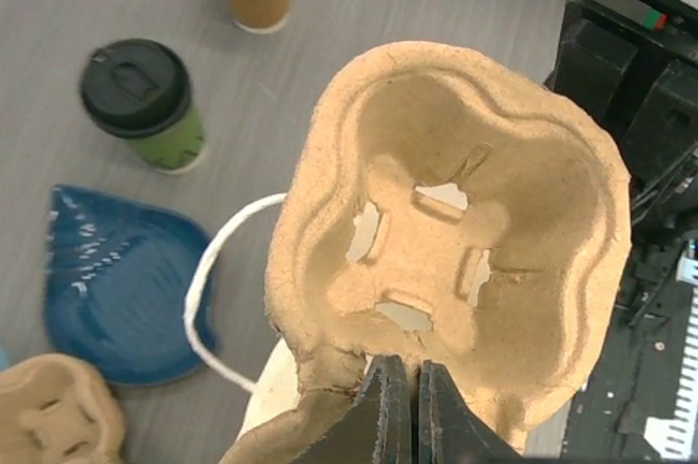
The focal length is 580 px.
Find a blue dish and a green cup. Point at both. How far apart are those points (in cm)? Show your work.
Blue dish: at (124, 256), depth ~ 53.4 cm
Green cup: at (134, 80), depth ~ 46.5 cm
Offset in the image plane ~ 14.5 cm
Depth offset = 53.4 - 46.5 = 6.9 cm
Total distance = sqrt(offset in the image plane**2 + depth offset**2) = sqrt(14.5**2 + 6.9**2) = 16.1 cm
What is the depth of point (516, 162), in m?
0.186
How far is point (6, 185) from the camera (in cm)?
55.1
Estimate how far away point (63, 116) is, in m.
0.573
